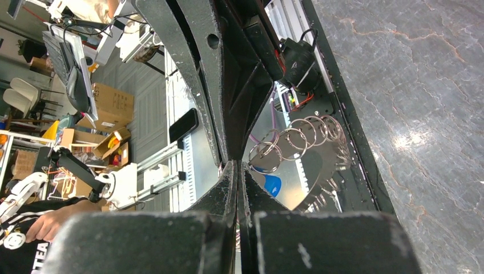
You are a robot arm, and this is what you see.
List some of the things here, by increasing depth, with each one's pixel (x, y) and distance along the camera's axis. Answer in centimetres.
- black computer mouse: [76, 91], 52.4 cm
- black keyboard: [59, 52], 57.2 cm
- cardboard box: [69, 136], 275.3 cm
- cardboard box: [123, 134], 277.8 cm
- cardboard box: [115, 107], 280.2 cm
- cardboard box: [25, 161], 282.4 cm
- beige chair: [16, 100], 403.6 cm
- beige chair: [33, 93], 411.1 cm
- cardboard box: [37, 65], 477.2 cm

